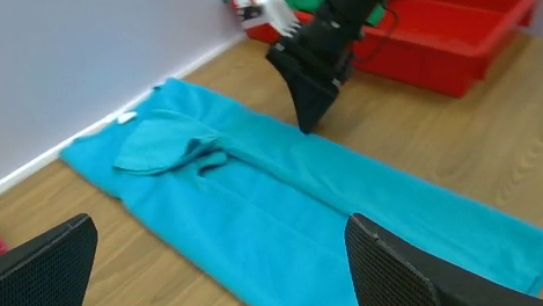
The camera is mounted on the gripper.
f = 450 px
The separation between the fingertips and the teal cloth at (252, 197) measures 0.389 metres.
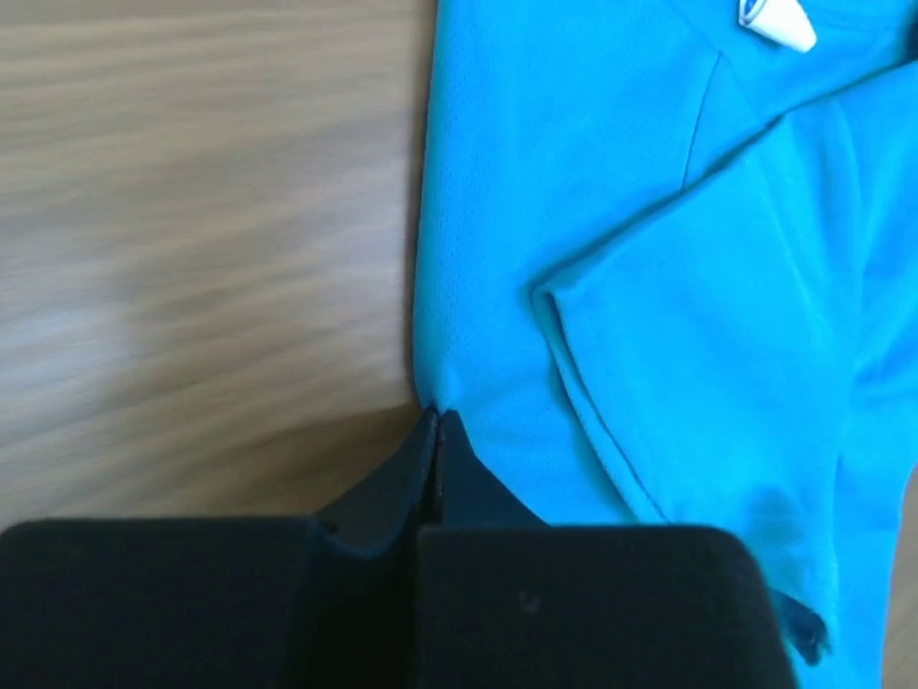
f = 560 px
The separation between the fingertips and the teal cloth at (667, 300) measures 0.078 metres.
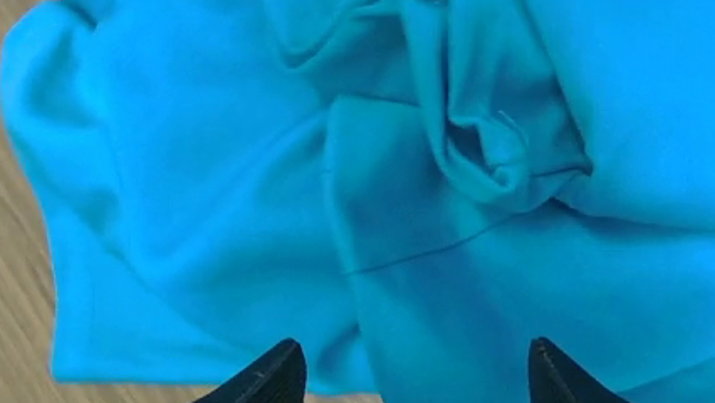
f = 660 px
The separation between the fingertips and the teal cloth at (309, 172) measures 0.058 metres.
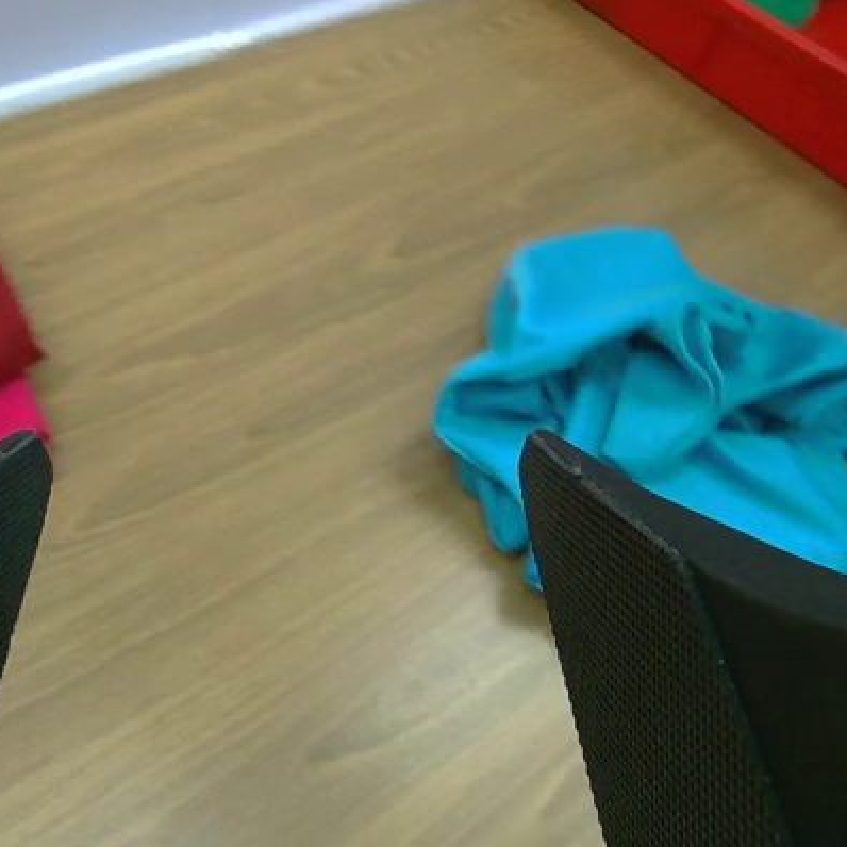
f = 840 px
The separation between the fingertips and the teal cloth at (737, 405) measures 0.322 metres.
